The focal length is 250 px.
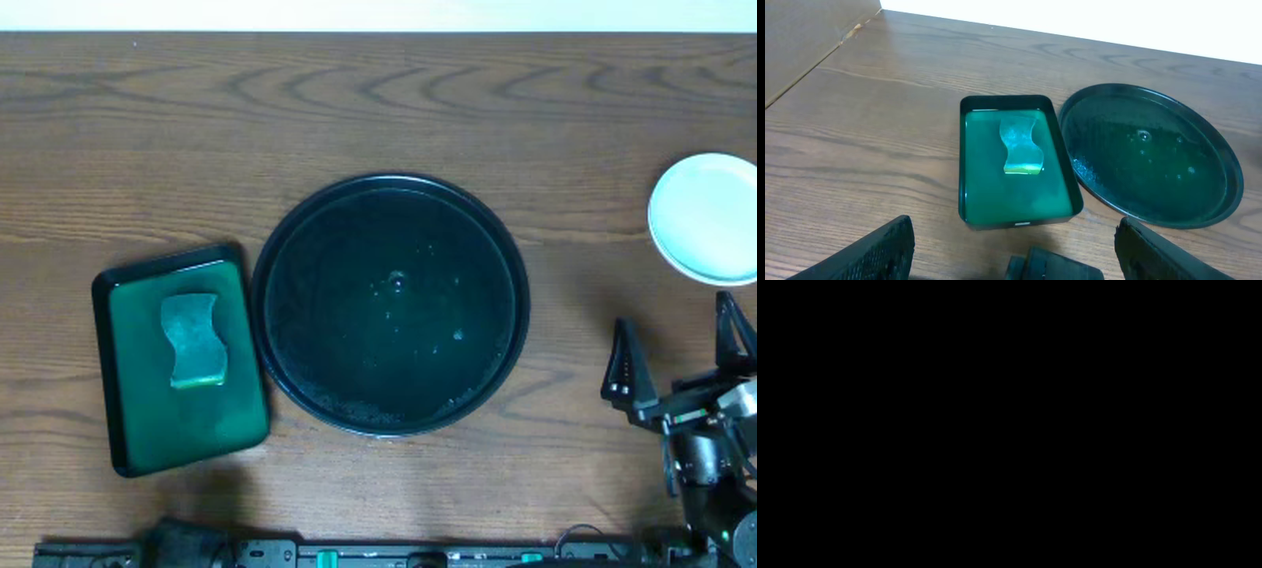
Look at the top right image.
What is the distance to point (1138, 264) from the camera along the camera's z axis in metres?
0.081

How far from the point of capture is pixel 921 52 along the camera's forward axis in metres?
0.674

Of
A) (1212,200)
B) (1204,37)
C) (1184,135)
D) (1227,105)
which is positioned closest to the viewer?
(1212,200)

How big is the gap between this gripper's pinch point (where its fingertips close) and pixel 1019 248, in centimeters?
30.0

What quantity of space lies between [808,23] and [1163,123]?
82.9 centimetres

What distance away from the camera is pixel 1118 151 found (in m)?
0.498

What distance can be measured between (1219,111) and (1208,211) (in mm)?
321

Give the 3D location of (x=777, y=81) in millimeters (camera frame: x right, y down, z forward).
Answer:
(-495, -121, 521)

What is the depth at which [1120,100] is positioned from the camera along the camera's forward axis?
596mm

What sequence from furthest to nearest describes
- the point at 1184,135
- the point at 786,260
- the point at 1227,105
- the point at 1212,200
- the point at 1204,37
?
the point at 1204,37 → the point at 1227,105 → the point at 1184,135 → the point at 1212,200 → the point at 786,260

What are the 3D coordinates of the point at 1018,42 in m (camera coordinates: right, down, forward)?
(0.010, -0.290, 0.747)

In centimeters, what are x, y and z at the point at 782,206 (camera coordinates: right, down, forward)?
(-35.2, 10.2, 37.8)

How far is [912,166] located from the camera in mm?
446

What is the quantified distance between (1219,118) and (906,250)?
0.736 m

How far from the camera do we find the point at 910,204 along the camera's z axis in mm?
399

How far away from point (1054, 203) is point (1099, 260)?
0.104 m

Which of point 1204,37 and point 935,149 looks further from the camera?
point 1204,37

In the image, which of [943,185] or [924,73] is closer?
[943,185]

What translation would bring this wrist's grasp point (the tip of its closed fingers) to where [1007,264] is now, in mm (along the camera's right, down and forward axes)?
(-9, 140, 257)

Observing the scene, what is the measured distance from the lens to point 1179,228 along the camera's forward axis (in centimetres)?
39.8

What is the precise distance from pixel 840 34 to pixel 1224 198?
0.940 metres

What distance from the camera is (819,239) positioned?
1.157 feet

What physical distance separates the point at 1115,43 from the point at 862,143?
0.751m

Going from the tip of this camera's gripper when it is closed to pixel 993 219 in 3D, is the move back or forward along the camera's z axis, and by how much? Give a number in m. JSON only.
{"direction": "forward", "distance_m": 0.294}

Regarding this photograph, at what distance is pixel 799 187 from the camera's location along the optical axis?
0.400 metres

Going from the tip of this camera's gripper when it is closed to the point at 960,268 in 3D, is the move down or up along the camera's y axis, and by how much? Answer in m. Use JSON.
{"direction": "down", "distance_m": 0.142}

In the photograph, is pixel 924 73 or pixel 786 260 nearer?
pixel 786 260
